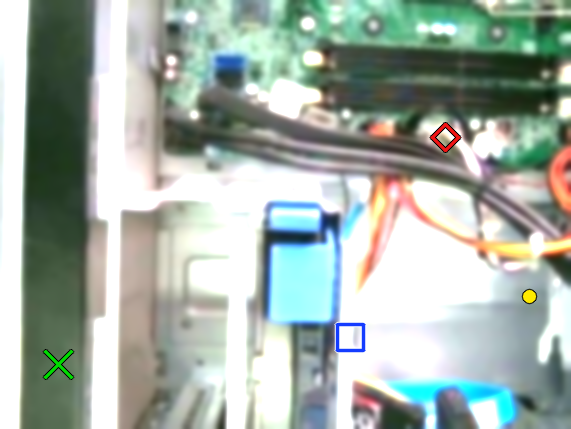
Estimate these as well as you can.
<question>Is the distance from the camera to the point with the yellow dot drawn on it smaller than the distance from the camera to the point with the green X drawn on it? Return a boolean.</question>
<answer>false</answer>
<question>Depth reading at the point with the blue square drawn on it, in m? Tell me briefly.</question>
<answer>It's roughly 0.214 m from the lens.</answer>
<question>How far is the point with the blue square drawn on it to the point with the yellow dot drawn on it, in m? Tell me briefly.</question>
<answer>Looks like 0.194 m.</answer>
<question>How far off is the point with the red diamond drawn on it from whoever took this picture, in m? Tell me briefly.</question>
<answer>Close to 0.308 m.</answer>
